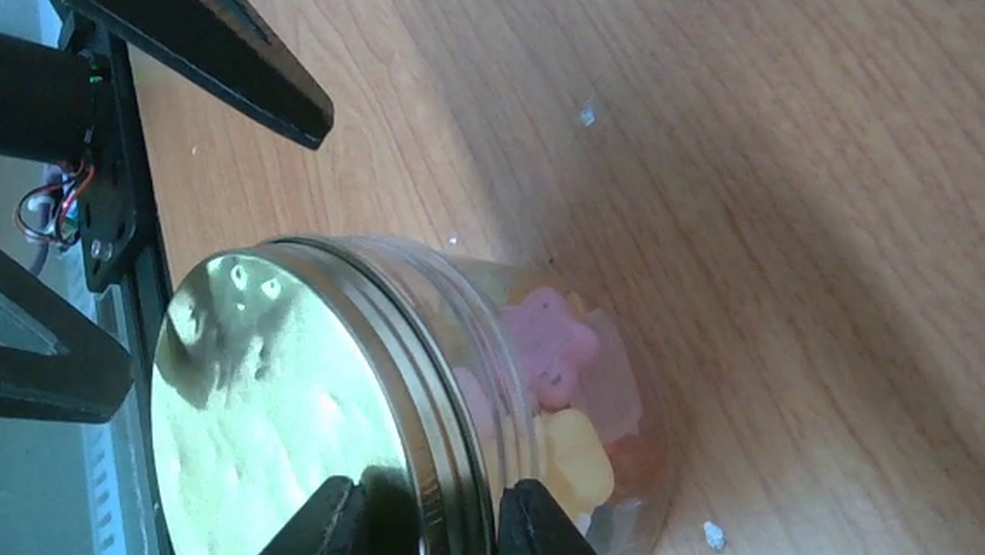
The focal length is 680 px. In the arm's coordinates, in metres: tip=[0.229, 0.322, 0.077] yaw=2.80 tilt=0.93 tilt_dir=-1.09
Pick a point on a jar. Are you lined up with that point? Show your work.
Jar: pixel (439, 380)
Where the gripper would land, going straight down: (438, 517)
Gap right in the image ≈ 0.003 m
Gap up in the image ≈ 0.018 m
Image right, in the arm's axes = (cos(yaw), sin(yaw)) = (cos(2.80), sin(2.80)) = (-0.942, 0.335)
Image up, in the arm's axes = (-sin(yaw), cos(yaw)) = (-0.335, -0.942)
Move = gap right × image right + gap up × image up = 0.003 × (-0.942, 0.335) + 0.018 × (-0.335, -0.942) = (-0.009, -0.016) m
New position = tip + move = (0.229, 0.322) + (-0.009, -0.016) = (0.220, 0.306) m
Distance to move = √((-0.009)² + (-0.016)²) = 0.018 m
Lined up (within 0.02 m)? 0.018 < 0.02, so yes
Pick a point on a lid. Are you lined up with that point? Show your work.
Lid: pixel (297, 377)
Where the gripper would land, going straight down: (438, 517)
Gap right in the image ≈ -0.017 m
Gap up in the image ≈ 0.018 m
Image right, in the arm's axes = (cos(yaw), sin(yaw)) = (cos(2.80), sin(2.80)) = (-0.942, 0.335)
Image up, in the arm's axes = (-sin(yaw), cos(yaw)) = (-0.335, -0.942)
Move = gap right × image right + gap up × image up = -0.017 × (-0.942, 0.335) + 0.018 × (-0.335, -0.942) = (0.010, -0.023) m
New position = tip + move = (0.229, 0.322) + (0.010, -0.023) = (0.239, 0.299) m
Distance to move = √(0.010² + (-0.023)²) = 0.025 m
Lined up (within 0.02 m)? 0.025 ≥ 0.02, so no
